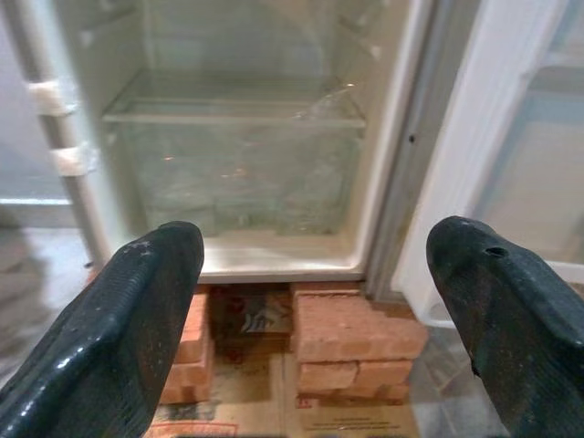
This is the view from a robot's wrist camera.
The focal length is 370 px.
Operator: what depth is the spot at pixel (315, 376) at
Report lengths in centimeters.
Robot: Roughly 62.8 centimeters.
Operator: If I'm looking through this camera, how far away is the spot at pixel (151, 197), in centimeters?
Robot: Roughly 60.1 centimeters.
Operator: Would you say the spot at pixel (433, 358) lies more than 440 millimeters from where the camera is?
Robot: Yes.
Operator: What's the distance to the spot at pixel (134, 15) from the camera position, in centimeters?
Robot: Roughly 61.9 centimeters.
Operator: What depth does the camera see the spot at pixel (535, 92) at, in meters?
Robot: Roughly 0.344 meters.
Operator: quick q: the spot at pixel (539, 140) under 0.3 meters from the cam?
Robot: No.
